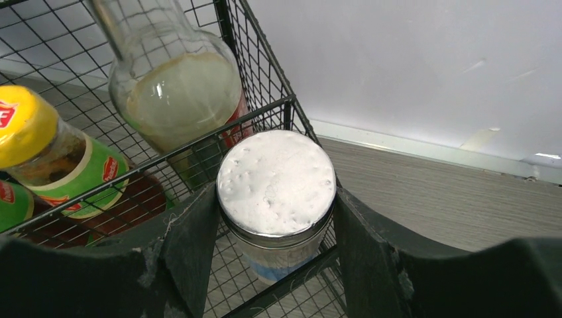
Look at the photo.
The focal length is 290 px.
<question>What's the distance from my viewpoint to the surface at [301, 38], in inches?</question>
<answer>about 11.1 in</answer>
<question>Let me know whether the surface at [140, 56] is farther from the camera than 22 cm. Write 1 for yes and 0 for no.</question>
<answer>0</answer>
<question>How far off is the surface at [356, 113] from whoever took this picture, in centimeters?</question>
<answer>about 35.8 cm</answer>
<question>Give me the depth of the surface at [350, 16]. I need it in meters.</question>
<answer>about 0.252 m</answer>
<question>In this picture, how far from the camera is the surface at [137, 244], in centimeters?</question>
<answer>about 7.2 cm</answer>
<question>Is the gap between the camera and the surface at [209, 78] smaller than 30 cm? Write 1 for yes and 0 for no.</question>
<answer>1</answer>
